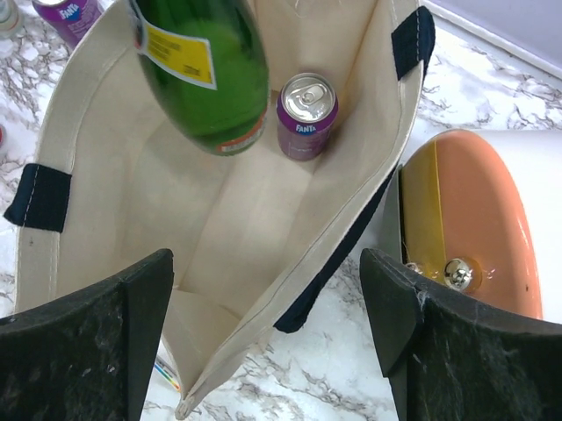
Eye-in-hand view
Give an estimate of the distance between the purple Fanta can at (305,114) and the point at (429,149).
Just about 12.5cm.
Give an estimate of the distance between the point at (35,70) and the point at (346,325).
Just about 55.2cm.
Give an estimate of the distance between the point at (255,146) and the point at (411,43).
Just about 26.9cm.
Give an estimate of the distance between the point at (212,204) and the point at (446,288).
Just about 36.9cm.
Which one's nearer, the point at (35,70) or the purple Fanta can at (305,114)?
The purple Fanta can at (305,114) sits closer.
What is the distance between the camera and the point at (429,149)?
I'd say 28.5cm.
